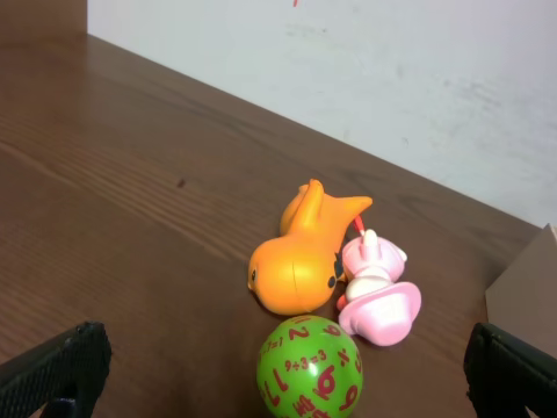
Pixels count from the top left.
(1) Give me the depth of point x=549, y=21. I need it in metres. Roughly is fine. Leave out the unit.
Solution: 0.46
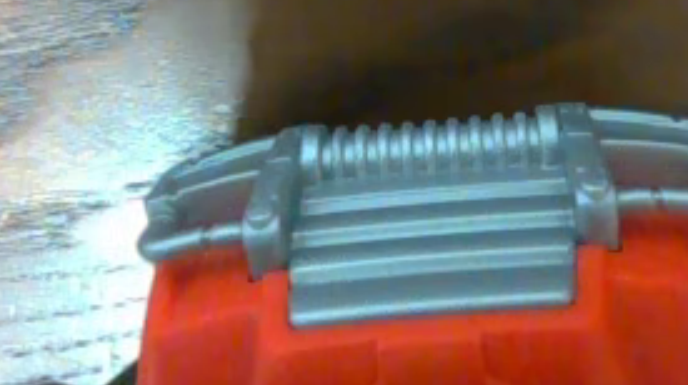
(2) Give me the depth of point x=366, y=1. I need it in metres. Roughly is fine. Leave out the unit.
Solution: 0.09
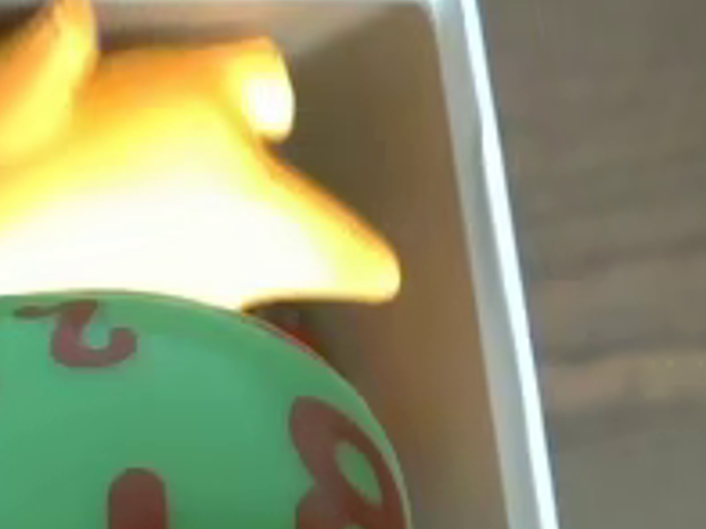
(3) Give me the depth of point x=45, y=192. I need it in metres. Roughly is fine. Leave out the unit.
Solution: 0.22
